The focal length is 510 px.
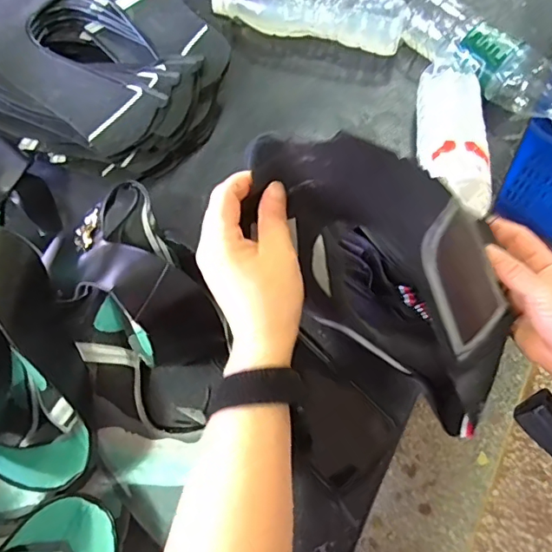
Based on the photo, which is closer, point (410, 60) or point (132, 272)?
point (132, 272)

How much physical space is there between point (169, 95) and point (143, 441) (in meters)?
0.342

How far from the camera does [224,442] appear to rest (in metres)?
0.282

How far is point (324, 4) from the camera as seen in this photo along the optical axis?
58.4 centimetres

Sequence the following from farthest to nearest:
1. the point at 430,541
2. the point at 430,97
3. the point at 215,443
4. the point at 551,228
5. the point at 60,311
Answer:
the point at 551,228
the point at 430,541
the point at 430,97
the point at 60,311
the point at 215,443

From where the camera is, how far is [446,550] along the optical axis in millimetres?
1027

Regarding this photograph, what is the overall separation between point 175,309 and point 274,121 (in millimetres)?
246

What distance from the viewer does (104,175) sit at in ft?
1.796

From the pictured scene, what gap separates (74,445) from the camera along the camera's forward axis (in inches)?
16.54

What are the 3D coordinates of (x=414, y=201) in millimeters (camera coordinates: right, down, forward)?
(90, -48, 327)

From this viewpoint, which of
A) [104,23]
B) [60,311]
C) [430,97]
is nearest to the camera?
[60,311]

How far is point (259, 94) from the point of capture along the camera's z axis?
0.593 metres

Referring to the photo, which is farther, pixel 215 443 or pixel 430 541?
pixel 430 541

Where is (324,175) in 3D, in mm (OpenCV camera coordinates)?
(30, -62, 315)

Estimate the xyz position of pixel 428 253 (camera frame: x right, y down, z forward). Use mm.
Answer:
(101, -15, 335)

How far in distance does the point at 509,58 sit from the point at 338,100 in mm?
185

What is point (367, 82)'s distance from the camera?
598 millimetres

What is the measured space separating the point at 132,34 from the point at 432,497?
101.6cm

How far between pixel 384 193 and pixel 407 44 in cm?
38.0

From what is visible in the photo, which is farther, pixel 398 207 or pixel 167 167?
pixel 167 167

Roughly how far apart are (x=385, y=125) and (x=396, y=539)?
0.867m

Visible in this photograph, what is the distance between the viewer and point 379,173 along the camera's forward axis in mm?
319

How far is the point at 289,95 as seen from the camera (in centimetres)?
58.8
